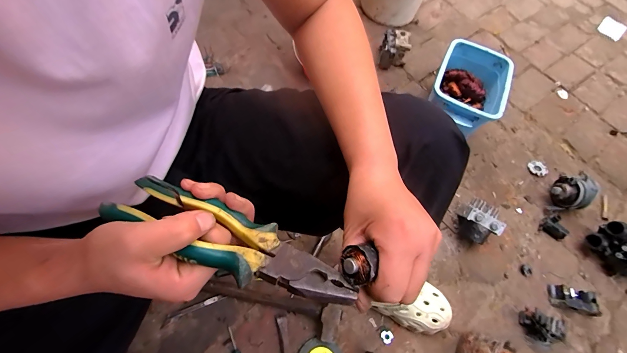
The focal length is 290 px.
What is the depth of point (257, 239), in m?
0.20
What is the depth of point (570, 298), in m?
0.70
